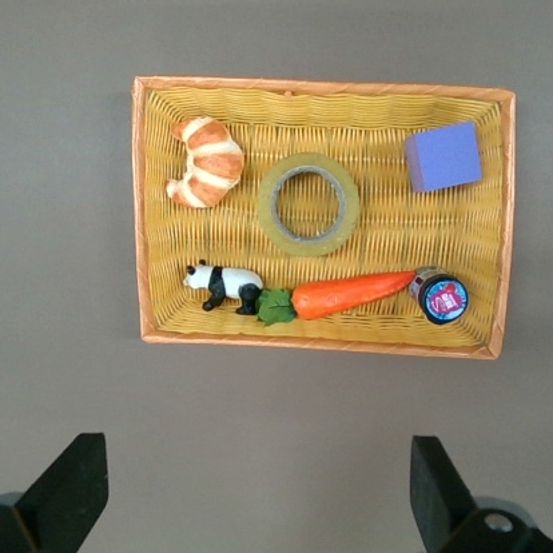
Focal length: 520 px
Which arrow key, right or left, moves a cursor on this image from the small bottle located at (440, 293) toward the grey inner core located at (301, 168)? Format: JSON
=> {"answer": "left"}
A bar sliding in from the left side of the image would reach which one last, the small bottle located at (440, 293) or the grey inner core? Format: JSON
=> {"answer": "the small bottle"}
